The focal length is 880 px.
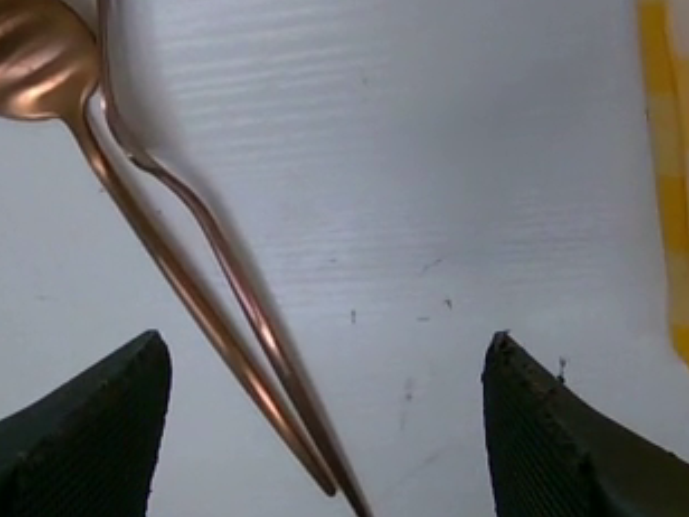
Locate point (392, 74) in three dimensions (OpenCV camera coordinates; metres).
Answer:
(0.014, -0.054, 0.260)

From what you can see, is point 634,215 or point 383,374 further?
point 383,374

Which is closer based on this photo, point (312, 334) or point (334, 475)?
point (312, 334)

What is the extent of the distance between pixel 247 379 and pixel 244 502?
0.059 m

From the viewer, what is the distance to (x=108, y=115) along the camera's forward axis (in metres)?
0.268

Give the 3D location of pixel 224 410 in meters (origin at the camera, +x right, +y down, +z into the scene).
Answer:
(-0.043, 0.055, 0.319)

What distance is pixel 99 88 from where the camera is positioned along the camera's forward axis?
0.269 meters

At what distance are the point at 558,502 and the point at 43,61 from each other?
213 mm

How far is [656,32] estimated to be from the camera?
0.785 feet

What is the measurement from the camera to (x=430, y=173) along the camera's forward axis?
0.892ft

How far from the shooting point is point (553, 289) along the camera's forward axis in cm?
28.3

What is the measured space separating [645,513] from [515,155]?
0.658 feet

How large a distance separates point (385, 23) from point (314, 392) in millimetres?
131

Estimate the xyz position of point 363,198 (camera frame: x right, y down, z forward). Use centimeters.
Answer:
(0.6, -1.9, 27.8)

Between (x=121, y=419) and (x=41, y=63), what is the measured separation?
166mm

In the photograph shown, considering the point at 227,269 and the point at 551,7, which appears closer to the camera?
the point at 551,7

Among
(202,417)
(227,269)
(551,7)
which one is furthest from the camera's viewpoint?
(202,417)

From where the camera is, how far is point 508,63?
0.835 ft

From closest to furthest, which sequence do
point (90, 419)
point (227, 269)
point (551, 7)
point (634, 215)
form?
point (90, 419)
point (551, 7)
point (634, 215)
point (227, 269)

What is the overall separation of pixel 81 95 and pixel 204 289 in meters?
0.076

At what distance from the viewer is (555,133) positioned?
0.858 feet

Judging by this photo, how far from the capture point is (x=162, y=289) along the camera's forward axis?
301 millimetres

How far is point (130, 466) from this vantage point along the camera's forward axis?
0.124 meters
